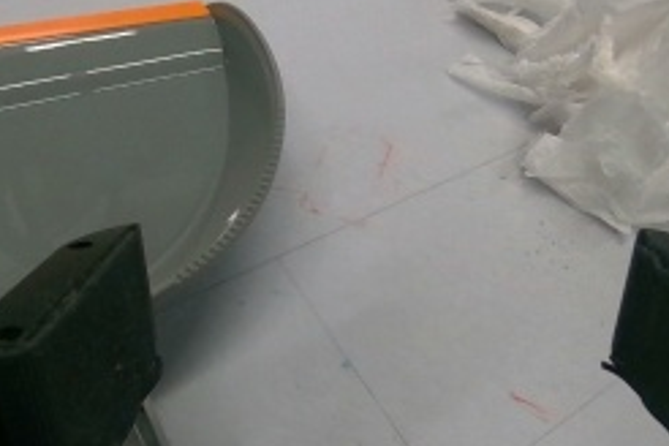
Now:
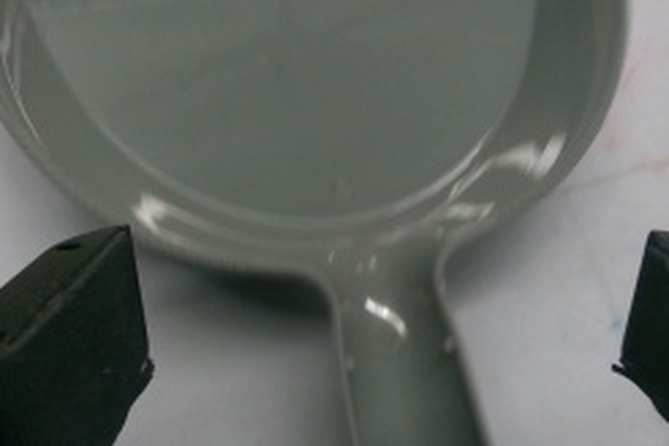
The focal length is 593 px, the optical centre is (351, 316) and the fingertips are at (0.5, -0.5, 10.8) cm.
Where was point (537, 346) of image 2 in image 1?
[272, 401]
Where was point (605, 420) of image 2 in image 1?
out of view
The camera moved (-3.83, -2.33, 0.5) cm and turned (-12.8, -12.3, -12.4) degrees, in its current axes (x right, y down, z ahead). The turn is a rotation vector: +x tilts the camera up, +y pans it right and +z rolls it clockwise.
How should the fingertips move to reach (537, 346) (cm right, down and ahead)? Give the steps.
In image 1: (272, 401)
Lens distortion: small
Corrected for the turn = (272, 401) rotated by (12.8, 12.3, 12.4) degrees = (398, 263)
Parallax in x = 398 - 537 = -139 px
Pixels from centre = 398 - 351 = 47 px
Depth = (focal length · move right - pixels from centre · move ahead) / parallax = (593 · (-3.83) - 47 · 0.5) / (-139) = (-2271.19 - 23.5) / (-139) = -2294.69 / (-139) = 16.5 cm
Right of the camera = (x - centre x) · depth / focal length = (537 - 351) · 16.5 / 593 = 5.2 cm
Down from the camera = (y - centre y) · depth / focal length = (346 - 316) · 16.5 / 593 = 0.8 cm
From the fingertips = (right, down, depth) - fingertips = (5.2, 0.8, 16.5) - (0.5, -0.5, 10.8) = (4.7, 1.3, 5.7) cm
Would closing now pinch that exact spot? no
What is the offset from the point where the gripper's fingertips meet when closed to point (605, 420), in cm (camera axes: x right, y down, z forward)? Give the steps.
In image 1: out of view, so can't triangulate
Estimated depth ≈ 16.0 cm
Right of the camera = (x - centre x) · depth / focal length = (605 - 351) · 16.0 / 593 = 6.9 cm
Down from the camera = (y - centre y) · depth / focal length = (420 - 316) · 16.0 / 593 = 2.8 cm
From the fingertips = (right, down, depth) - fingertips = (6.9, 2.8, 16.0) - (0.5, -0.5, 10.8) = (6.4, 3.3, 5.2) cm
Would closing now pinch that exact spot? no
